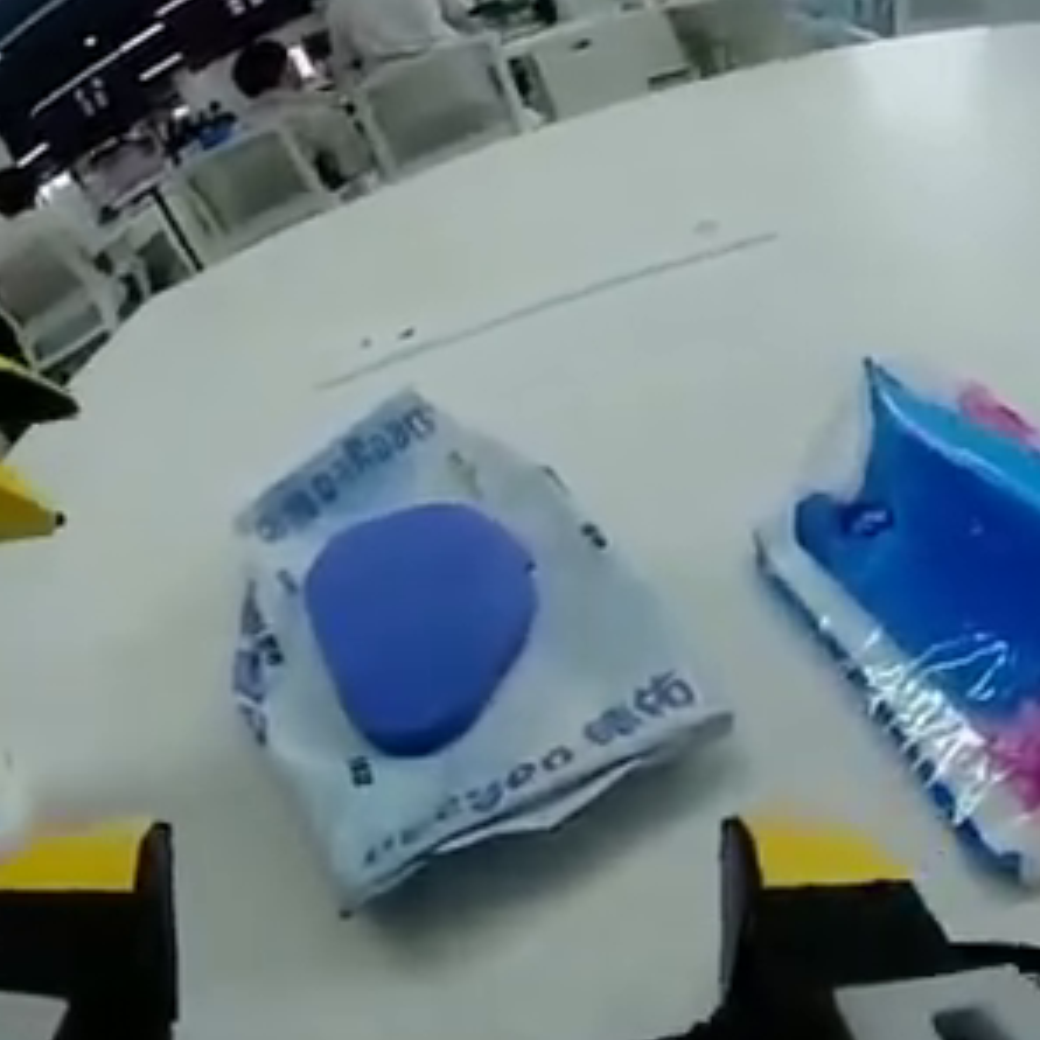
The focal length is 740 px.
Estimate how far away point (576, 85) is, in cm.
258.3
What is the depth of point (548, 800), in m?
0.16
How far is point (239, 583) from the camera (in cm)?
32.1
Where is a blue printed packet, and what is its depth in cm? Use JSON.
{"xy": [597, 702], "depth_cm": 18.6}
